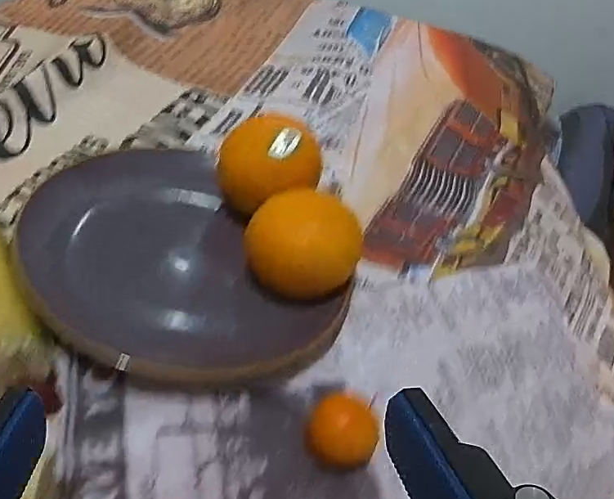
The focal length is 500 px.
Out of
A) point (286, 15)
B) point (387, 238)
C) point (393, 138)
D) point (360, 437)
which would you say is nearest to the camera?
point (360, 437)

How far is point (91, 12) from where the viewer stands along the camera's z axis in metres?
0.483

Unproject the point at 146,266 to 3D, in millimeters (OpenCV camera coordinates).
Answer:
(-92, 9, 280)

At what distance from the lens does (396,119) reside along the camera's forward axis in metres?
0.439

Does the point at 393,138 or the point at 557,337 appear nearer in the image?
the point at 557,337

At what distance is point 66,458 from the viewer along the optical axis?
186 millimetres

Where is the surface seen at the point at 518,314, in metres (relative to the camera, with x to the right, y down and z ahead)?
(0.140, 0.040, 0.310)

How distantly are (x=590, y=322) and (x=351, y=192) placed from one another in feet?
0.662

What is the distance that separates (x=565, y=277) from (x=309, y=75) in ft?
0.988

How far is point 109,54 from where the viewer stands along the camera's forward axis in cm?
44.2

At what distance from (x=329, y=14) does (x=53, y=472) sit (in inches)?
22.87

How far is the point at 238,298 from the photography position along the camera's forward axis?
0.914ft

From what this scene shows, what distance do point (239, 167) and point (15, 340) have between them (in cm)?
16.7

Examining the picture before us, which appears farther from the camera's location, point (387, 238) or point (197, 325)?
point (387, 238)

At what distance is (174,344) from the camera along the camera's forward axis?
0.239 meters

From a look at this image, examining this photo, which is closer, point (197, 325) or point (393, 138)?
point (197, 325)

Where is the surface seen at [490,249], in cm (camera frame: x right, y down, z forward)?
(13.5, -0.1, 35.5)

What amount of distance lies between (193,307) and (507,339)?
19.0 centimetres

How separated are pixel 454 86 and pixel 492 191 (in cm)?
14.0

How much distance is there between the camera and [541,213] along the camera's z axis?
41.0 centimetres

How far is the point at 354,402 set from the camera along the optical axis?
0.223 metres

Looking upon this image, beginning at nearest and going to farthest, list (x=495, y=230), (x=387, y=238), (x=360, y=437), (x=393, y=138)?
(x=360, y=437) → (x=387, y=238) → (x=495, y=230) → (x=393, y=138)

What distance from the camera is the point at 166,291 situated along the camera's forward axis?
0.269m
